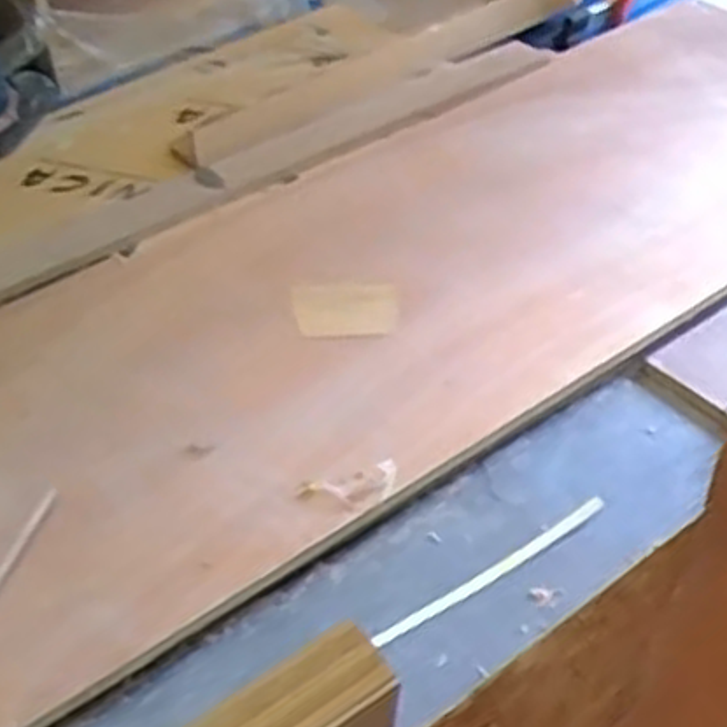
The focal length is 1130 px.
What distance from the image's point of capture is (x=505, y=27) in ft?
6.34

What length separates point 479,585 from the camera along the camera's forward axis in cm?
119.7

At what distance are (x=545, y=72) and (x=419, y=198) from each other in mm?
417

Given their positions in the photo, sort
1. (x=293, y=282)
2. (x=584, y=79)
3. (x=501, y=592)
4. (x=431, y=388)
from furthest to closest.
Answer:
1. (x=584, y=79)
2. (x=293, y=282)
3. (x=431, y=388)
4. (x=501, y=592)

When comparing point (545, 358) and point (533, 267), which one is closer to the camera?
point (545, 358)

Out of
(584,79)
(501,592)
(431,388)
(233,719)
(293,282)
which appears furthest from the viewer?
(584,79)

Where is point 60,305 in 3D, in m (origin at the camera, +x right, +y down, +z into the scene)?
(-0.404, -0.077, 1.491)

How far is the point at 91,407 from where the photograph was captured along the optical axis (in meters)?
1.33

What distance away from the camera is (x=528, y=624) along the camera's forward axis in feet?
3.86

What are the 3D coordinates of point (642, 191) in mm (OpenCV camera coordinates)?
(392, -242, 1580)

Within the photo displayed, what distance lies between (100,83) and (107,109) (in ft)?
0.34

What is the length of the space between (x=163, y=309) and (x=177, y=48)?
2.418 ft

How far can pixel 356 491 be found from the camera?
1225mm

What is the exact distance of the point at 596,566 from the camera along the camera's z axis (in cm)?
121.5

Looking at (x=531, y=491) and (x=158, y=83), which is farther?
(x=158, y=83)

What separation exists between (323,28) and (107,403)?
91.4cm

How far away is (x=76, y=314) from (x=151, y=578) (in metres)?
0.45

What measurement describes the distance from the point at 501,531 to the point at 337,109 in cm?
81.7

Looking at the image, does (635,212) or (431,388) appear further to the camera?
(635,212)

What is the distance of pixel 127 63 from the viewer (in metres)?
1.97

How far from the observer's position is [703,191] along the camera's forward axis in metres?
1.56

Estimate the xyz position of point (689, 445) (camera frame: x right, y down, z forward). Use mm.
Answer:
(379, 95, 1323)

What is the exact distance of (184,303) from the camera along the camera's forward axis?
4.818 ft
